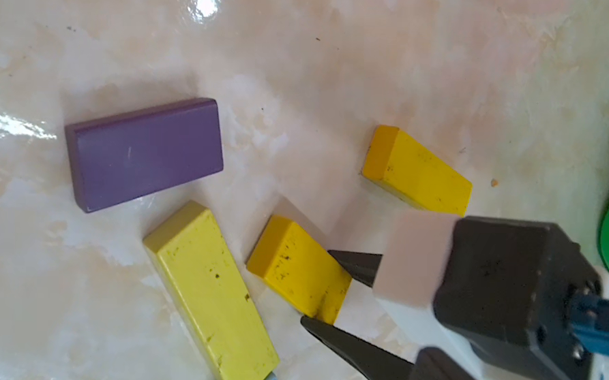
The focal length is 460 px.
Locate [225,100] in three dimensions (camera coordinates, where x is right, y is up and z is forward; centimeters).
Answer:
(-3.6, 3.8, 20.2)

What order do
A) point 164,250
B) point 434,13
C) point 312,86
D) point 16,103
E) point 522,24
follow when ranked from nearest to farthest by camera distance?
point 16,103, point 164,250, point 312,86, point 434,13, point 522,24

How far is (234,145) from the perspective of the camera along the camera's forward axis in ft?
0.691

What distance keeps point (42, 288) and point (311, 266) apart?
0.417 feet

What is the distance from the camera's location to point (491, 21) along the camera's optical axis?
34.4cm

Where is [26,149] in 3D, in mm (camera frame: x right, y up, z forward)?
(-98, 12, 146)

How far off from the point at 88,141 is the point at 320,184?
0.444ft

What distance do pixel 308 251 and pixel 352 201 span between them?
0.049 m

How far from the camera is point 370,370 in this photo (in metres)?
0.200

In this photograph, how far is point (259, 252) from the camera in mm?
230

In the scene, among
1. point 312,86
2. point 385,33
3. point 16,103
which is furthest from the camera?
point 385,33

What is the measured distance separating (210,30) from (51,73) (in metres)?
0.070

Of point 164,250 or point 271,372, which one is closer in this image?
point 164,250

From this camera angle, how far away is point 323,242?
10.44 inches

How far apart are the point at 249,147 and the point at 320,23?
2.81 inches

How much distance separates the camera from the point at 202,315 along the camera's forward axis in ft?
0.659

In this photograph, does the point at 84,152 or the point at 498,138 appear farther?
the point at 498,138

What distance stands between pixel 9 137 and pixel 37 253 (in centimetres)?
4.2

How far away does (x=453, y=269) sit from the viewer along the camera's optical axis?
0.641 feet

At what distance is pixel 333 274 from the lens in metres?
0.254

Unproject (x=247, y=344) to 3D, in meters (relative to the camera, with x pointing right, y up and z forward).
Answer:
(-0.028, -0.065, 0.222)

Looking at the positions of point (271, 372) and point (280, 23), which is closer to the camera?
point (280, 23)

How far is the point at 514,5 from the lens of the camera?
0.362m
